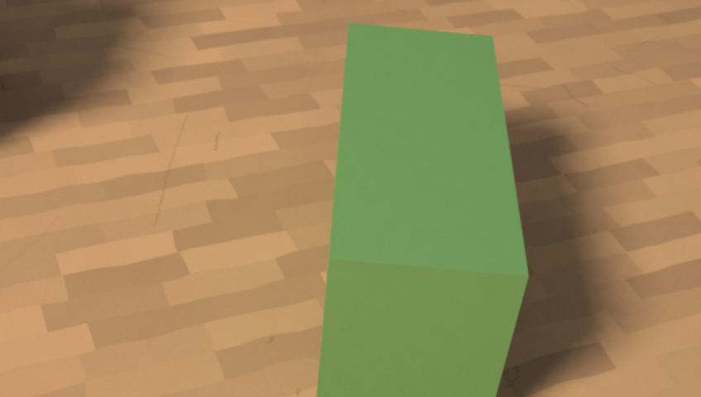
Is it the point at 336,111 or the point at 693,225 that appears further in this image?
the point at 336,111

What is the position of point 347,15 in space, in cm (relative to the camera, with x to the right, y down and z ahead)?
(-0.1, -7.5, 39.4)

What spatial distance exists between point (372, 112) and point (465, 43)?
47 millimetres

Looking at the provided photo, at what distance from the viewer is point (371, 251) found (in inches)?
8.07

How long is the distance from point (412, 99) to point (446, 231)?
0.052 m

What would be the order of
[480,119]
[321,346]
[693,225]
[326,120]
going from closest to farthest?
1. [321,346]
2. [480,119]
3. [693,225]
4. [326,120]

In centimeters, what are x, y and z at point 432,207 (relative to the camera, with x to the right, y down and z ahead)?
(1.9, 0.2, 21.8)

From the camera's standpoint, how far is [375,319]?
213mm

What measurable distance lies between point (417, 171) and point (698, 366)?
0.098 meters

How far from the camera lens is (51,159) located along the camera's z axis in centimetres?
30.6

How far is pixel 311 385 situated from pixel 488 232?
65 millimetres

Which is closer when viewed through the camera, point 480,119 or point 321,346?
point 321,346

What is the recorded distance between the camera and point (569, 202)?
0.310 meters

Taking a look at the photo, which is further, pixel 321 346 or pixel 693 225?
pixel 693 225

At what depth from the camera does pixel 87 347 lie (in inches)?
9.75

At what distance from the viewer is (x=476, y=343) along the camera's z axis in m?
0.217

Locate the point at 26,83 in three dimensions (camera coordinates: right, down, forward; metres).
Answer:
(-0.113, -0.040, 0.337)

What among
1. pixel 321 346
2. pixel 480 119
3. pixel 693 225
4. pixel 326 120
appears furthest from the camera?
pixel 326 120

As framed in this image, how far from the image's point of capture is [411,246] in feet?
0.681

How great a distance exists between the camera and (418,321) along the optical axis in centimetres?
21.3

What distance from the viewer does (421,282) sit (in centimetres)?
20.6

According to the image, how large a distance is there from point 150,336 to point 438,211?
0.087 metres

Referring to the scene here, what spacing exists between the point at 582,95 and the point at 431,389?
0.171 meters
